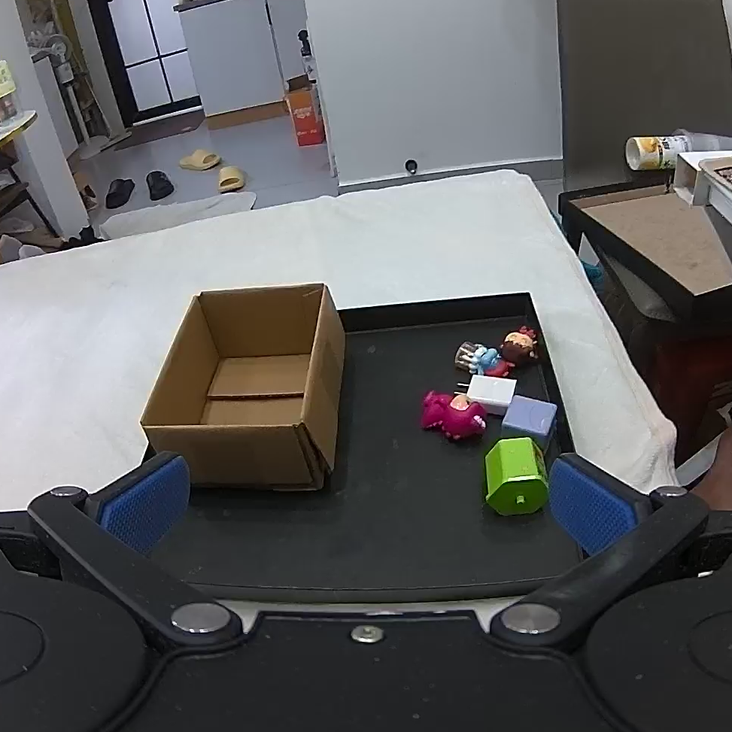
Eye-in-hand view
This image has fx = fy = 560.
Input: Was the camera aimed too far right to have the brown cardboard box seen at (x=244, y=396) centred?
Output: yes
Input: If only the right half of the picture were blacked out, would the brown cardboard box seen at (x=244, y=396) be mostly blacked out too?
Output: no
